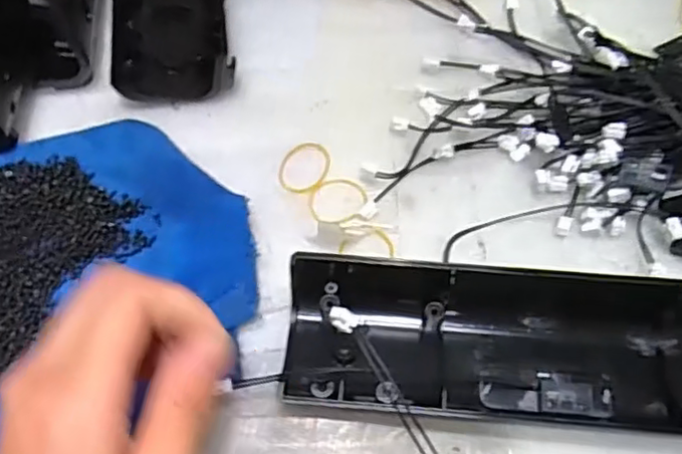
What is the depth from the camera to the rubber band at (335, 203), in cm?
34.9
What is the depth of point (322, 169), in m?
0.35
